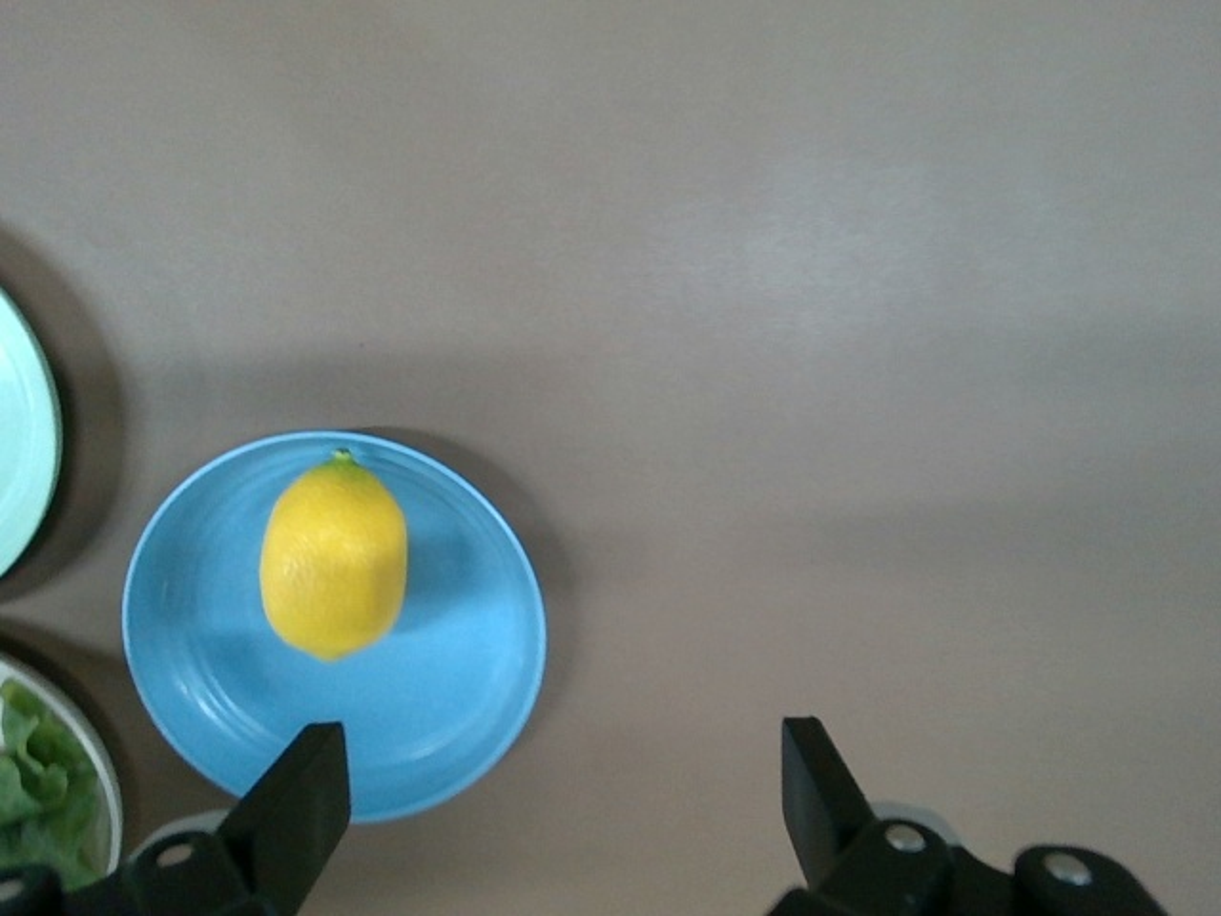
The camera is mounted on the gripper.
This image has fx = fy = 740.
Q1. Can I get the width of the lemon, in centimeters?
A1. About 5.9 centimeters.

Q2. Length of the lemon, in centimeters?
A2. About 8.8 centimeters.

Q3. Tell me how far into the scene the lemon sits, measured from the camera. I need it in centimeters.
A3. About 30.3 centimeters.

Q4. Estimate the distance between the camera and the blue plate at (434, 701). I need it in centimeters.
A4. About 36.8 centimeters.

